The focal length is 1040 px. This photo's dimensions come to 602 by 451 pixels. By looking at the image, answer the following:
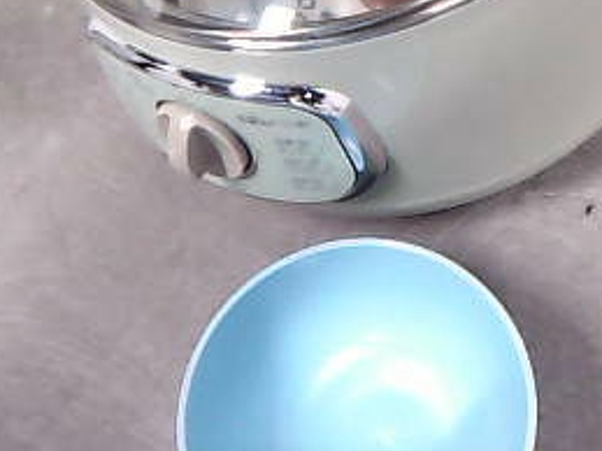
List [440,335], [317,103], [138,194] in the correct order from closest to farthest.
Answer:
[317,103] < [440,335] < [138,194]

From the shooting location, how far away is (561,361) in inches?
15.53

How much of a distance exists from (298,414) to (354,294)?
1.99 inches

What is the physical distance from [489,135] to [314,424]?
0.411 feet

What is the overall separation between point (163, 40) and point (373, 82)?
2.81 inches

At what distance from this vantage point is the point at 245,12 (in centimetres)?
47.4

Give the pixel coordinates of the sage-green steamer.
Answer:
[547, 63]

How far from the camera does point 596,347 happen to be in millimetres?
393

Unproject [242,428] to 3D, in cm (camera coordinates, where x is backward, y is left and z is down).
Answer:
(-38.6, 2.1, 7.4)

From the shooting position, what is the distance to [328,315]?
0.396 metres

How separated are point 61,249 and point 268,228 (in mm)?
100

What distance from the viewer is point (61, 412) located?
444 millimetres

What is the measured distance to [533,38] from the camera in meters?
0.334

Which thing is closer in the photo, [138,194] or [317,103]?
[317,103]

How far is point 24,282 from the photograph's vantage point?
47.9 centimetres

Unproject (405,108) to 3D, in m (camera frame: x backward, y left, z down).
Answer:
(-0.343, -0.034, -0.039)

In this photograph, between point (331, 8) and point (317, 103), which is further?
point (331, 8)

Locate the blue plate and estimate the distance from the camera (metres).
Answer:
(354, 417), 0.396 metres

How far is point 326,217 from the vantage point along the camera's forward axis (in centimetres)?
45.0
